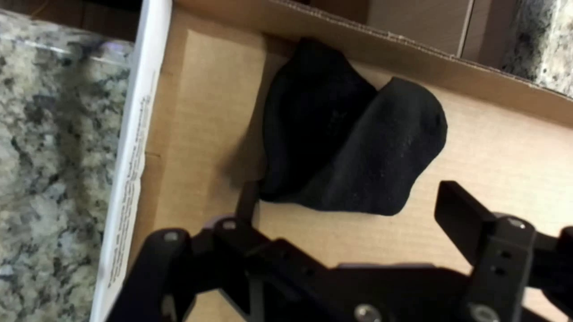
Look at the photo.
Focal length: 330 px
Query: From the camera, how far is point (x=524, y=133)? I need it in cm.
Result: 25.7
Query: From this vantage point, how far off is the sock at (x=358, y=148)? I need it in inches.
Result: 7.4
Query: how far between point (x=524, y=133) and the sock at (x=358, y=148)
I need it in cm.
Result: 16.2
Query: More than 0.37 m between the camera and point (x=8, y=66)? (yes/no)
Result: No
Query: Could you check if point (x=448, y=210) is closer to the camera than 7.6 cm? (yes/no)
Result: No
